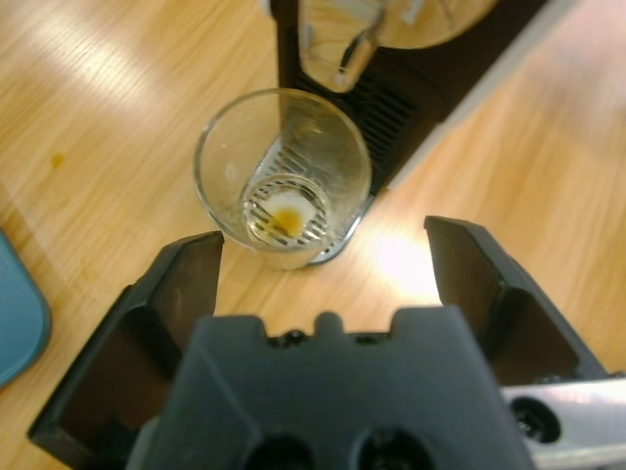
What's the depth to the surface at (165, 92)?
I'd say 233 mm.
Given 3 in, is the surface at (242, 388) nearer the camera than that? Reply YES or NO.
YES
